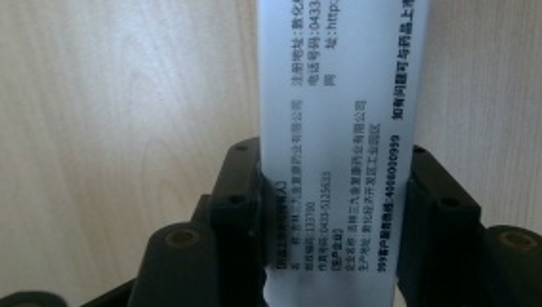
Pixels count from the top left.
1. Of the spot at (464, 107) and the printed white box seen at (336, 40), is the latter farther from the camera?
nope
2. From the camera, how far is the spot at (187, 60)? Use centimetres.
17.5
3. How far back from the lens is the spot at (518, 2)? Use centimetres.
16.0
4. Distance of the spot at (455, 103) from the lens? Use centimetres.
17.7
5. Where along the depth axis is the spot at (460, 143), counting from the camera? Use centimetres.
18.5
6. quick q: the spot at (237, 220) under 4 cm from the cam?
nope
